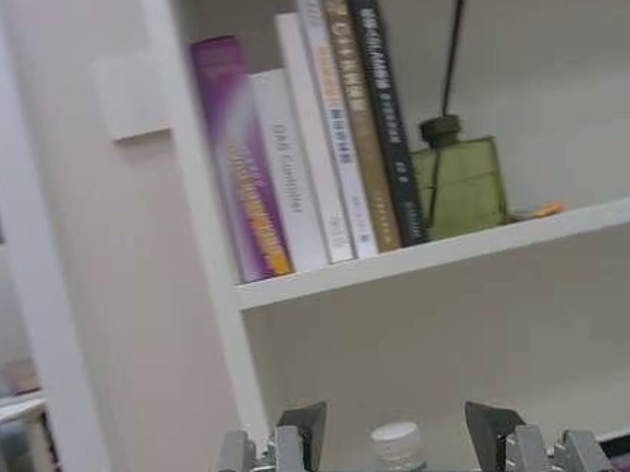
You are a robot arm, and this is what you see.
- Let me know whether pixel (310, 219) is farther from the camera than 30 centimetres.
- Yes.
